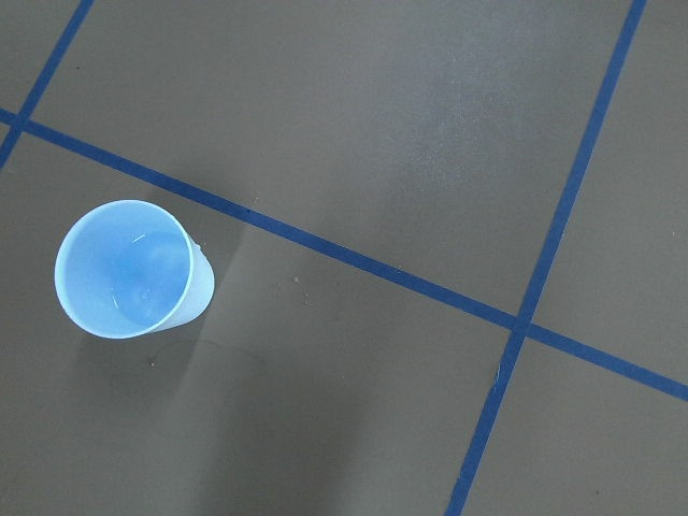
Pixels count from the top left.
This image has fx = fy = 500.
[request] Give me the range from the camera to the point at (82,309). Measure in centimetres.
[reply] 28
[request] What's the camera depth reading for the point at (617,401) in centimetres?
[reply] 34
[request] If I drew a straight line from the point at (617,401) to the point at (227,196), how long would it be in centimetres?
[reply] 31
[request] Depth of the point at (299,353) from the viewer in centimetres?
[reply] 35
[request] The point at (227,196) — depth in centimetres?
[reply] 37
[request] In this photo, does the point at (47,81) lie less than 17 centimeters from the point the shot was taken from? Return a boolean.
[reply] false
[request] does the point at (685,338) sit further than 26 centimeters away from the lens
Return a boolean.
[reply] true
[request] the depth at the point at (194,185) in centimetres?
[reply] 37
